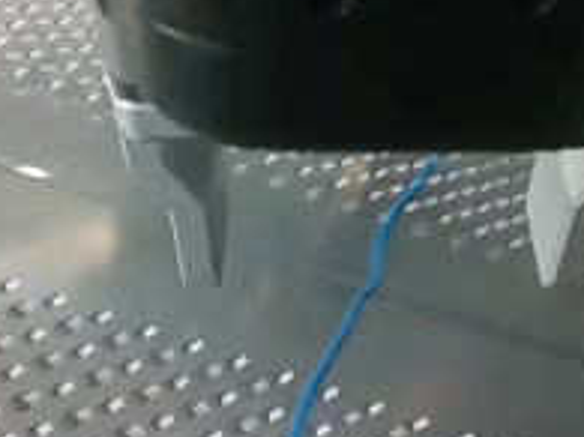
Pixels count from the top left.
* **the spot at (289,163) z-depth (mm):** 487
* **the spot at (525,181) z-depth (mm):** 530
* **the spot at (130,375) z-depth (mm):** 364
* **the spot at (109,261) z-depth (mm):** 406
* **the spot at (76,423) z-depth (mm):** 343
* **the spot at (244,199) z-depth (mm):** 458
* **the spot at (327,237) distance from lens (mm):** 453
